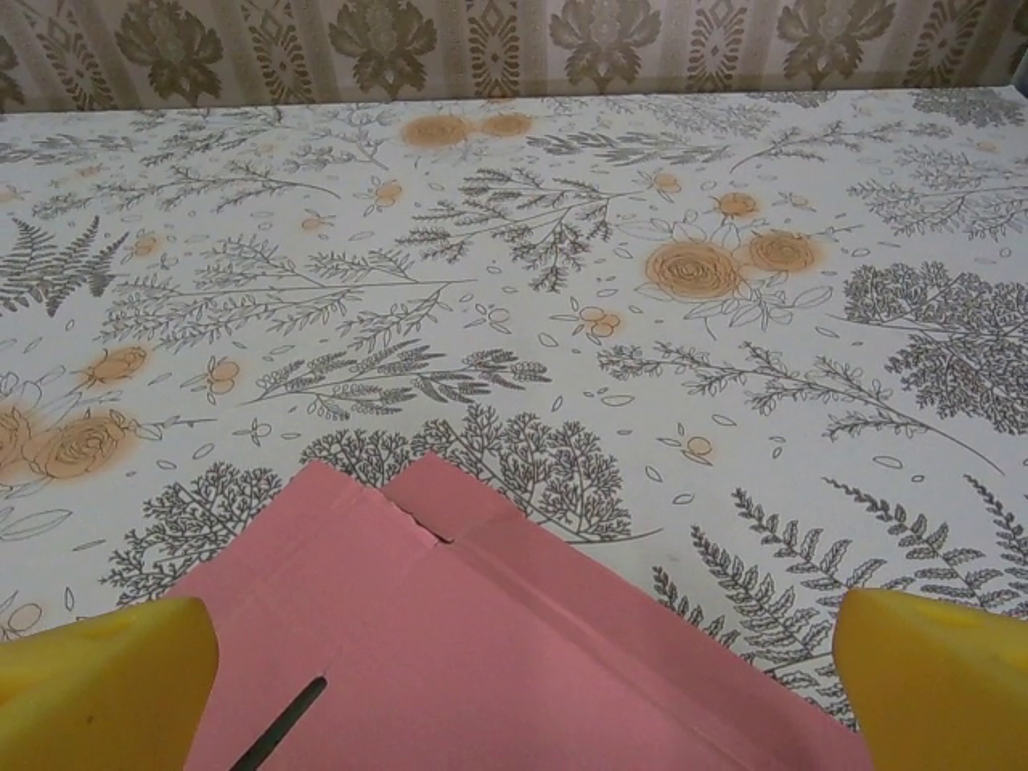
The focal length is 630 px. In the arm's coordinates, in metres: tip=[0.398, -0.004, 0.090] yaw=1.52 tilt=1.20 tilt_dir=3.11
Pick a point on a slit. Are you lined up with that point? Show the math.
Slit: pixel (269, 739)
Spot straight below the gripper: (539, 746)
Offset right in the image ≈ -0.063 m
Offset up in the image ≈ 0.003 m
Image right, in the arm's axes = (cos(yaw), sin(yaw)) = (cos(1.52), sin(1.52)) = (0.051, 0.999)
Image up, in the arm's axes = (-sin(yaw), cos(yaw)) = (-0.999, 0.051)
Move = offset right × image right + offset up × image up = -0.063 × (0.051, 0.999) + 0.003 × (-0.999, 0.051) = (-0.006, -0.063) m
Target = tip + move = (0.398, -0.004) + (-0.006, -0.063) = (0.392, -0.067) m
Length of the move = √((-0.006)² + (-0.063)²) = 0.063 m
Lined up (within 0.02 m)? 0.063 ≥ 0.02, so no
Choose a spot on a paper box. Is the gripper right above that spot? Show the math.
Paper box: pixel (473, 643)
Spot straight below the gripper: (539, 746)
Offset right in the image ≈ -0.016 m
Offset up in the image ≈ 0.023 m
Image right, in the arm's axes = (cos(yaw), sin(yaw)) = (cos(1.52), sin(1.52)) = (0.051, 0.999)
Image up, in the arm's axes = (-sin(yaw), cos(yaw)) = (-0.999, 0.051)
Move = offset right × image right + offset up × image up = -0.016 × (0.051, 0.999) + 0.023 × (-0.999, 0.051) = (-0.024, -0.015) m
Target = tip + move = (0.398, -0.004) + (-0.024, -0.015) = (0.374, -0.019) m
Length of the move = √((-0.024)² + (-0.015)²) = 0.028 m
Lined up (within 0.02 m)? 0.028 ≥ 0.02, so no
